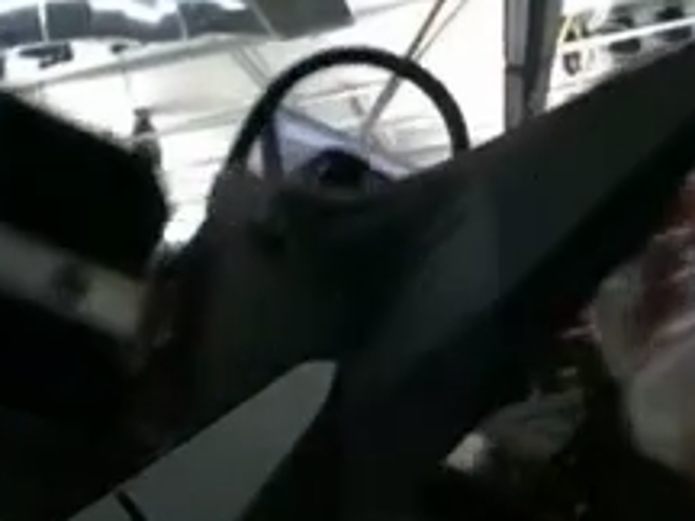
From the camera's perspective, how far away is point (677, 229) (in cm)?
12.5

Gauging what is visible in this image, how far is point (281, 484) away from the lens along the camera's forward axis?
0.082 m

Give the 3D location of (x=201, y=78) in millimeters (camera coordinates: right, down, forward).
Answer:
(-620, -791, 4586)

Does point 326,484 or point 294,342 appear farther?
point 294,342

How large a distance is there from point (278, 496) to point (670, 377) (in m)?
0.056

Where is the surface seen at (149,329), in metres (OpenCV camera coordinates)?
(-0.027, 0.010, 0.150)

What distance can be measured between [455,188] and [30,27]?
157.66 inches

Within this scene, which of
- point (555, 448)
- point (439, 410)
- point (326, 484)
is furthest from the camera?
point (555, 448)

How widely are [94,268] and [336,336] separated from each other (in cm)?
4.0

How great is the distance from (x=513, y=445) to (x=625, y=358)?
0.193 ft

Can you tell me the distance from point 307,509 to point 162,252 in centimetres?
7.9

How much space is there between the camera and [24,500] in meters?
0.133

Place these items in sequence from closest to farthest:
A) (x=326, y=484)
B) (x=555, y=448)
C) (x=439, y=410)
1. (x=326, y=484)
2. (x=439, y=410)
3. (x=555, y=448)

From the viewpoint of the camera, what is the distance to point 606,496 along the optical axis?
6.81 inches

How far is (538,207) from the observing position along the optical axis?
128mm

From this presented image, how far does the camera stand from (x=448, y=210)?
0.139 metres

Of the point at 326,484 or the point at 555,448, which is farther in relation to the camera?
the point at 555,448

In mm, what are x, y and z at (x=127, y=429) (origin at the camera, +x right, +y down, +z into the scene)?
(-28, 22, 142)

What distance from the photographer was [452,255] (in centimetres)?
13.3

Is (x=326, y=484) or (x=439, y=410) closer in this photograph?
(x=326, y=484)

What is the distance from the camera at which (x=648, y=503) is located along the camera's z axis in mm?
164

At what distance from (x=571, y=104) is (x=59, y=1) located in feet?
13.019

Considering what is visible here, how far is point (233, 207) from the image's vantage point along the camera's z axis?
0.161 meters
